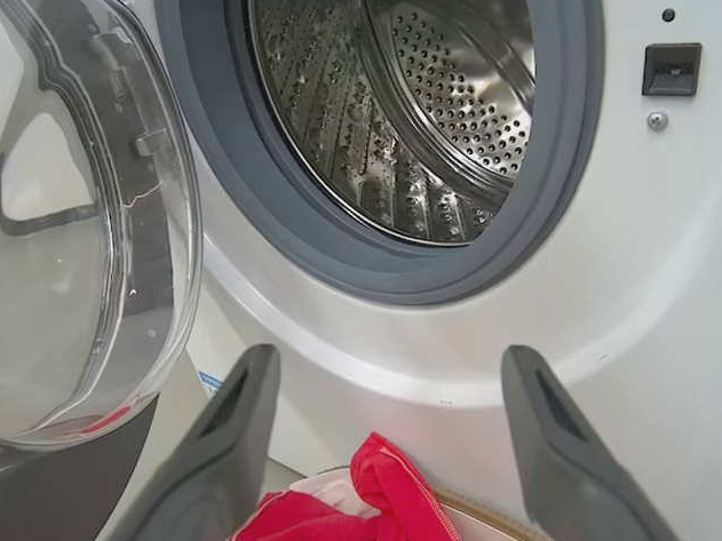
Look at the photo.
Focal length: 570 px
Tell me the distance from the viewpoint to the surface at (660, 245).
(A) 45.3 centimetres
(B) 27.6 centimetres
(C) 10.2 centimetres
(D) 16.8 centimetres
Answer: B
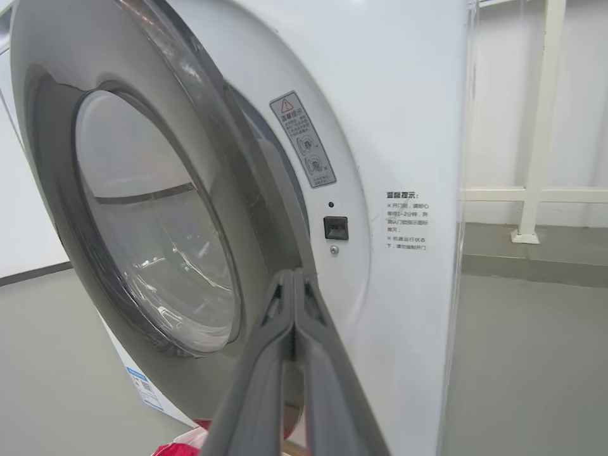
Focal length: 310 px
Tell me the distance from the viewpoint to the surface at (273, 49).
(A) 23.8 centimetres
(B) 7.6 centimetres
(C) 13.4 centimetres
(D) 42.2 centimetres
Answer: A
